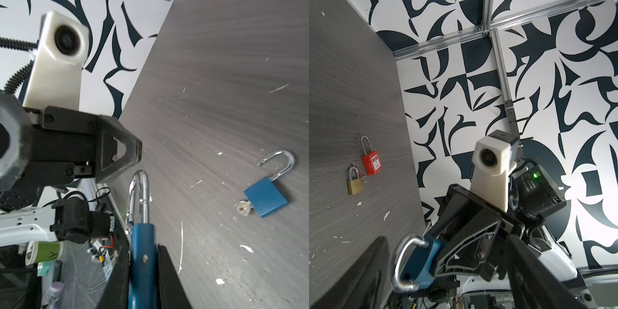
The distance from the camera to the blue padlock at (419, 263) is five inches.
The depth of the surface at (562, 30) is thirty inches.
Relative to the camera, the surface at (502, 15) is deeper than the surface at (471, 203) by twenty inches.
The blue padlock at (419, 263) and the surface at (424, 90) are thirty inches apart.
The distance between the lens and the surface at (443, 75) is thirty-one inches.
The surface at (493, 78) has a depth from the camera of thirty inches.
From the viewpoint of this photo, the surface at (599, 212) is thirty inches away.
